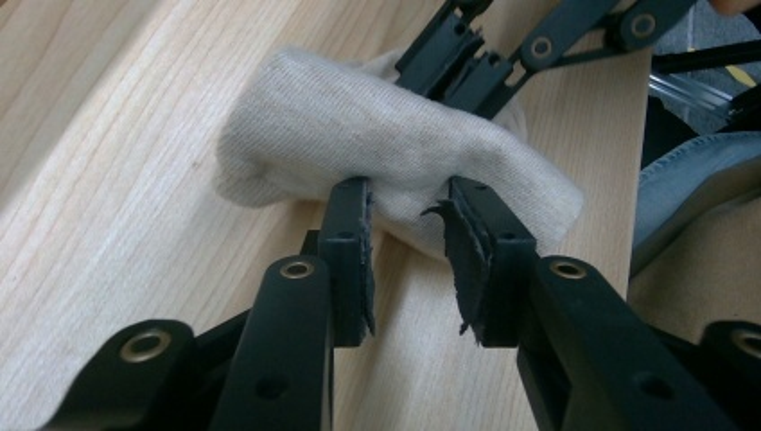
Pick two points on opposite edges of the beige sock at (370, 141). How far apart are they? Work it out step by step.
Actual span ≈ 8.3 cm
Edges: (234, 104), (582, 199)
Span in pixels = √((582 − 234)² + (199 − 104)²) = 361 px
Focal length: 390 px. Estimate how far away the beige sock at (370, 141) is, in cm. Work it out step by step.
Distance = focal length × actual span ÷ span in pixels = 390 × 8.3 ÷ 361 = 9.0 cm
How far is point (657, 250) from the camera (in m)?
0.223
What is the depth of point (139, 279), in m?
0.114
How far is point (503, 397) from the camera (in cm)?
12.3
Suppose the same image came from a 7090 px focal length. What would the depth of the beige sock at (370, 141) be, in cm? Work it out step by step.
Distance = focal length × actual span ÷ span in pixels = 7090 × 8.3 ÷ 361 = 163.0 cm
